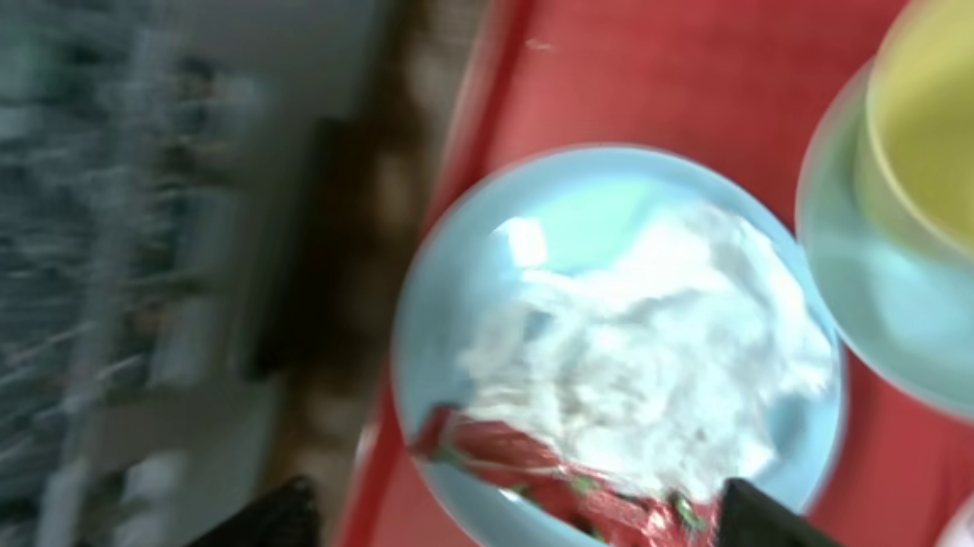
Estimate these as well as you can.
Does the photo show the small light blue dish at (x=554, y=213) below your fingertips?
No.
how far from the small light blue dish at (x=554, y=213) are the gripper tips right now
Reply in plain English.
Something like 0.173 m.
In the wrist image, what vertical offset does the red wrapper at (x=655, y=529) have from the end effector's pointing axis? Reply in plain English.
About 0.111 m down.
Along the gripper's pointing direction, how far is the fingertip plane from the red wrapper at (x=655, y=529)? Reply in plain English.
About 0.098 m.
